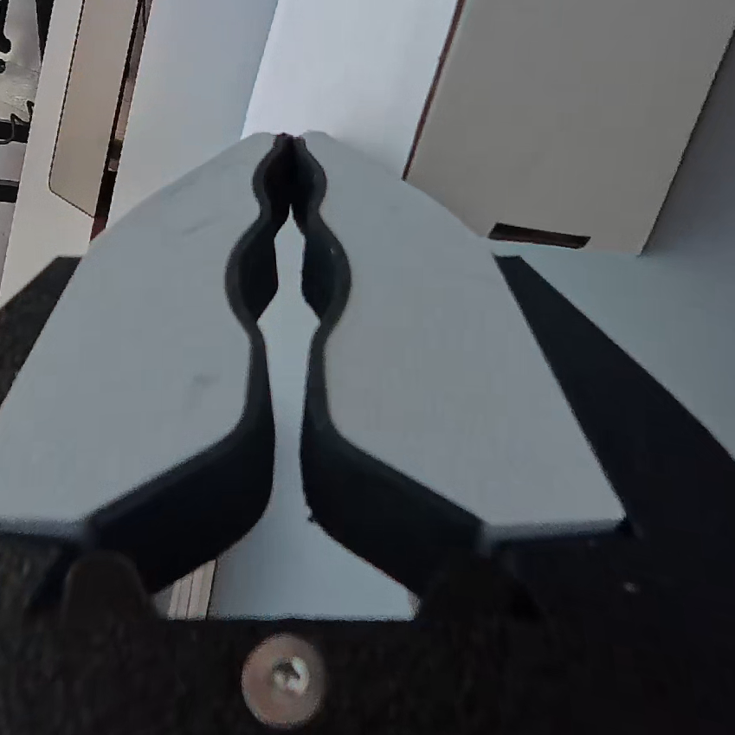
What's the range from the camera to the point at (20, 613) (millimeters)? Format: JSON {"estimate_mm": 60}
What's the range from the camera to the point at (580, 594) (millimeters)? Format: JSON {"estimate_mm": 66}
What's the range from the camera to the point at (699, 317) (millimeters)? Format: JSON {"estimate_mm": 194}
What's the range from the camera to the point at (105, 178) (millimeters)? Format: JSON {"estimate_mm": 432}
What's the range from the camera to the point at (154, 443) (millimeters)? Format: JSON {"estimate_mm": 72}
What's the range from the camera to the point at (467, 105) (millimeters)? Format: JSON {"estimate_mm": 125}
